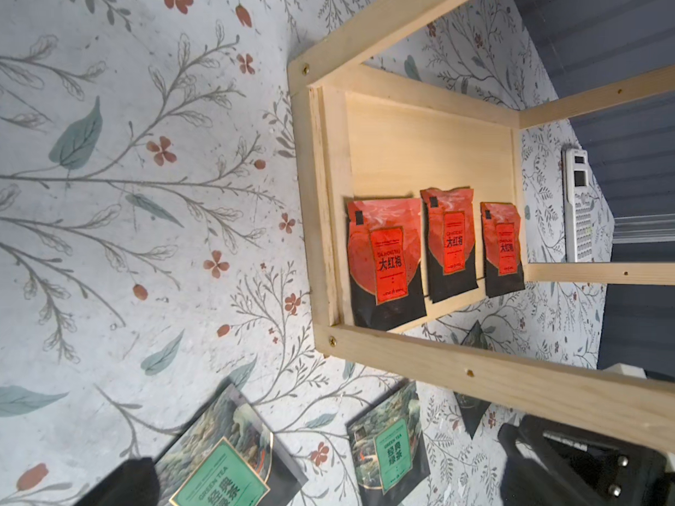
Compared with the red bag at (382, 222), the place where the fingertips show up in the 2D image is lower.
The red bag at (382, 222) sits 0.264 metres from the camera.
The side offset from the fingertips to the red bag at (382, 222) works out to 0.041 metres to the right.
